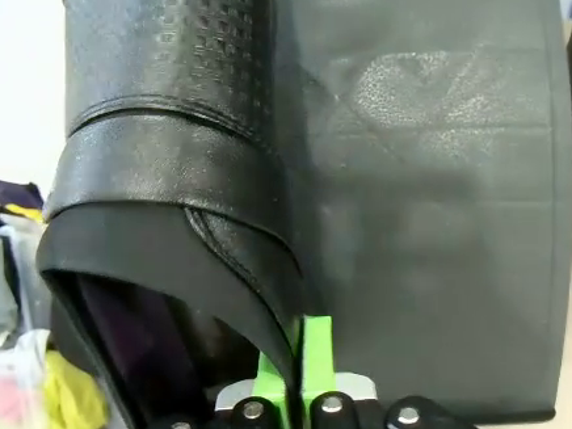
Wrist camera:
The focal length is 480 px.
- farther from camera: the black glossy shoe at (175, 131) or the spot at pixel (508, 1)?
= spot at pixel (508, 1)
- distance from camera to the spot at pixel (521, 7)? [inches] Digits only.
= 7.1
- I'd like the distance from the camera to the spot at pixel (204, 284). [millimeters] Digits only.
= 109
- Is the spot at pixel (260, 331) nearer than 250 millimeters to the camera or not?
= Yes.
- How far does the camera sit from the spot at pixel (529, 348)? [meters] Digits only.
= 0.200
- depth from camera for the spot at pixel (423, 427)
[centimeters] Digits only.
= 10.0
